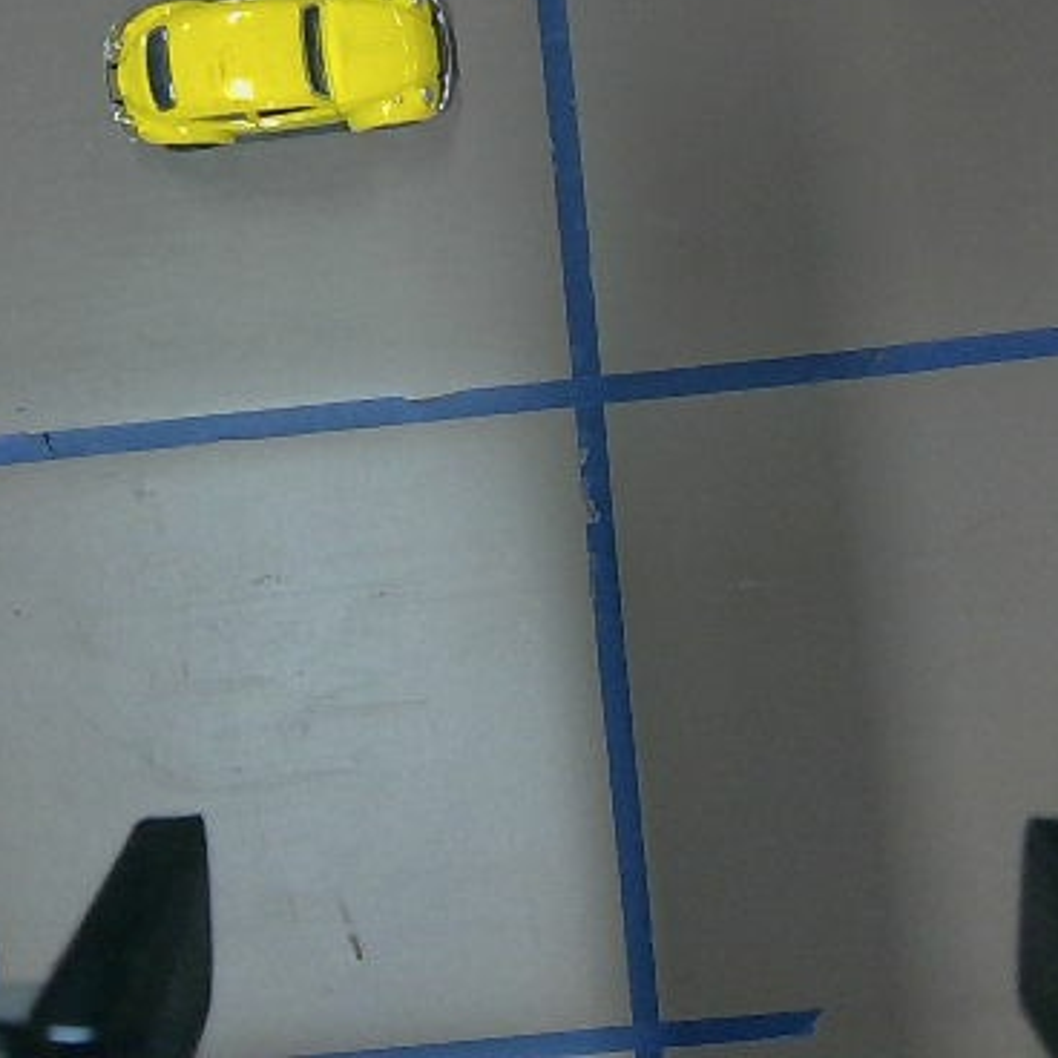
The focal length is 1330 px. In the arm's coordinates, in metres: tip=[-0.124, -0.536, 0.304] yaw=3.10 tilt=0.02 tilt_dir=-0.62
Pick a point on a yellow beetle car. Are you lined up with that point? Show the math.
Yellow beetle car: pixel (202, 73)
Going straight down, the gripper lands at: (554, 454)
Error right in the picture ~ -0.112 m
Error up in the picture ~ 0.128 m
Picture right, in the arm's axes = (cos(yaw), sin(yaw)) = (cos(3.10), sin(3.10)) = (-0.999, 0.042)
Picture up, in the arm's axes = (-sin(yaw), cos(yaw)) = (-0.042, -0.999)
Move = error right * picture right + error up * picture up = -0.112 * (-0.999, 0.042) + 0.128 * (-0.042, -0.999) = (0.107, -0.133) m
New position = tip + move = (-0.124, -0.536) + (0.107, -0.133) = (-0.017, -0.669) m
Distance to move = sqrt(0.107**2 + (-0.133)**2) = 0.171 m
Lined up (within 0.02 m)? 0.171 >= 0.02, so no
